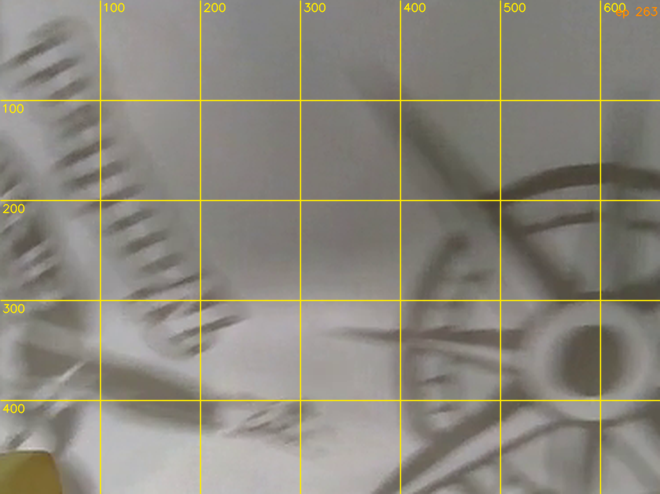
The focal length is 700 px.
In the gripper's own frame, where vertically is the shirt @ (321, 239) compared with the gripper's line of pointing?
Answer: Up: 1.3 cm
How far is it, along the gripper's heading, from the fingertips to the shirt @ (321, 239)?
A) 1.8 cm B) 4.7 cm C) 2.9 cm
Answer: B
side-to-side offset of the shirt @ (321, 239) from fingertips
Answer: Left: 0.7 cm
